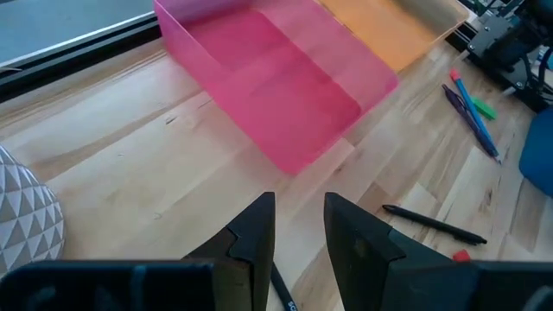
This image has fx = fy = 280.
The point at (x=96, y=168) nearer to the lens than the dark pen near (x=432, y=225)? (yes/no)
Yes

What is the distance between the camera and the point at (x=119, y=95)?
11.8 in

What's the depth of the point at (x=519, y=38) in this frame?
19.2 in

